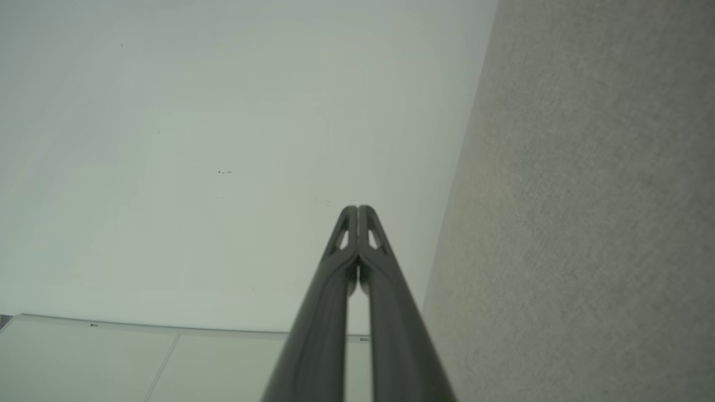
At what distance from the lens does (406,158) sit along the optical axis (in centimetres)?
57.4

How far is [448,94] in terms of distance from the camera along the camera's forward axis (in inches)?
20.70

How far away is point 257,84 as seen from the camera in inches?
20.51

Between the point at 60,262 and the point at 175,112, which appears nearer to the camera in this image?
the point at 175,112

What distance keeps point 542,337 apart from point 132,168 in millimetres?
752

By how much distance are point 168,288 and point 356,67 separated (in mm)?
754

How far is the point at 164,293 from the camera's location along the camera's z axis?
2.459 ft

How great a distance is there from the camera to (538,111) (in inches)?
7.79

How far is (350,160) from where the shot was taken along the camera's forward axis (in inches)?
22.53

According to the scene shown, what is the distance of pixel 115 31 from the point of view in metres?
0.474

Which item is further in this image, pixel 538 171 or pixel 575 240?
pixel 538 171

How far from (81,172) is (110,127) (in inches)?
5.67

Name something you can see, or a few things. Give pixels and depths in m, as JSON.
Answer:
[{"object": "bench", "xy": [586, 223], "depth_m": 0.156}]

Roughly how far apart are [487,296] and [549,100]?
7.41 inches

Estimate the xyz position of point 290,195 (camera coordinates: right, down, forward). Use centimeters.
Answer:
(-15.0, -0.6, 61.4)

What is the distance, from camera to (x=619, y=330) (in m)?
0.136

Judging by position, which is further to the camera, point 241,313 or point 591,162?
point 241,313

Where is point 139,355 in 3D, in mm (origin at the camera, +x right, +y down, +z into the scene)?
(-575, 418, 694)
